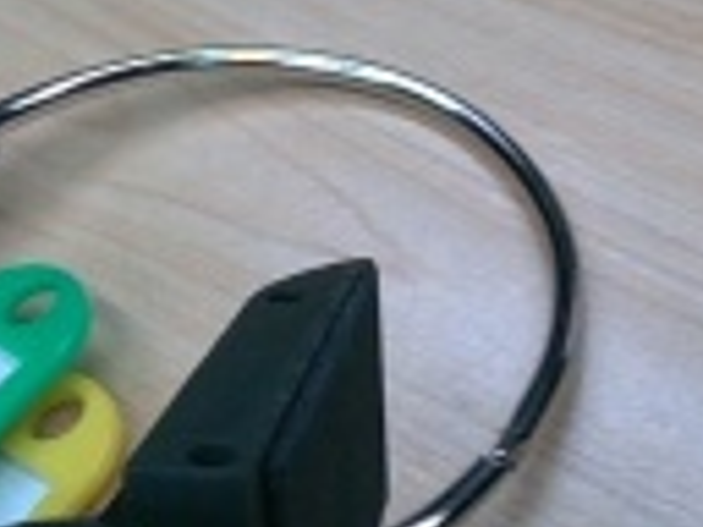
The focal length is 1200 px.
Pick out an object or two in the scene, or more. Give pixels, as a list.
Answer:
- large key ring (513, 205)

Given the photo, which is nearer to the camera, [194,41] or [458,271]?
[458,271]

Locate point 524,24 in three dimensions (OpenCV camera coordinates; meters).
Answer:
(0.026, -0.035, 0.175)

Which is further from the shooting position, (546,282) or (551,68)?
(551,68)

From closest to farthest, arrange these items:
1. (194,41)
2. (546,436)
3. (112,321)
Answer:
1. (546,436)
2. (112,321)
3. (194,41)

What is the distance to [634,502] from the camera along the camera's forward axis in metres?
0.128

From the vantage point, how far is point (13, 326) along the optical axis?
0.479 ft

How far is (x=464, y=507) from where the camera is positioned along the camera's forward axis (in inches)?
4.78

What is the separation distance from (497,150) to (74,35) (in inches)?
2.71

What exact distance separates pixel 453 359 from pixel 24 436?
0.049m

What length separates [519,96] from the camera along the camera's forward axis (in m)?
0.167

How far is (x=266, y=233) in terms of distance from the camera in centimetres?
15.9

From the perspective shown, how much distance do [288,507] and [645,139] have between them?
0.101 m

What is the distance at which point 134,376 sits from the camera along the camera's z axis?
0.489 ft

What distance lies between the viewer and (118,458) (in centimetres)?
14.1

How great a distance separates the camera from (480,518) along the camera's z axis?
5.11 inches

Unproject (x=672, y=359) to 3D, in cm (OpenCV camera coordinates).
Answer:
(3.8, 1.1, 13.7)

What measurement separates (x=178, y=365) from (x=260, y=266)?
16 millimetres
